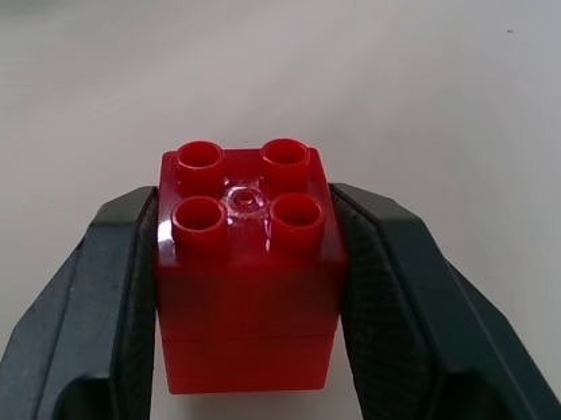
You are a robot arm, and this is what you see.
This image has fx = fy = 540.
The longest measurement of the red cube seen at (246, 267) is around 0.046 m.
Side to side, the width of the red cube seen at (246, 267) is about 0.029 m.
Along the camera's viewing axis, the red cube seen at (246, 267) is 0.080 m out.
